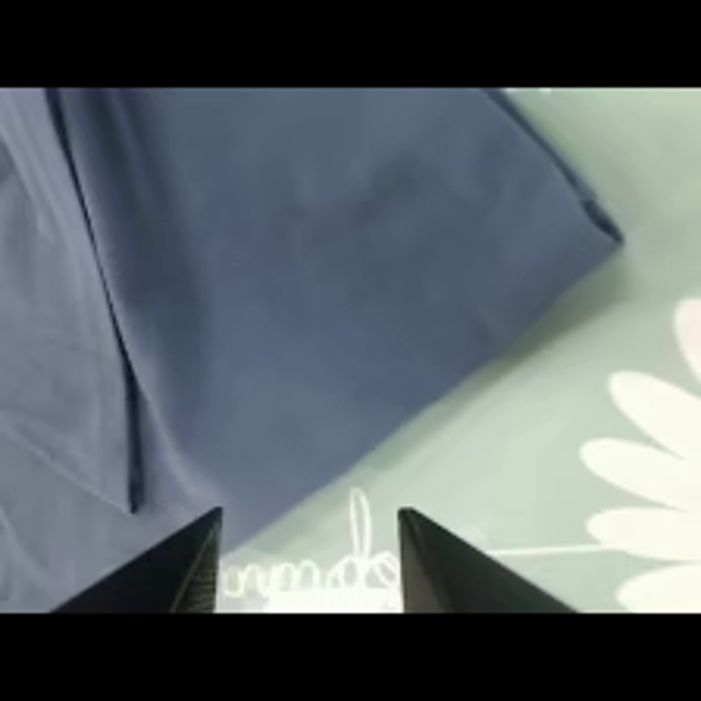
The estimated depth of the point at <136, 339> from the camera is 28.5cm.
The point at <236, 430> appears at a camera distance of 27.8cm.
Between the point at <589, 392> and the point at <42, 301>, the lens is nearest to the point at <589, 392>.
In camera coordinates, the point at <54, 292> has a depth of 31.6cm.
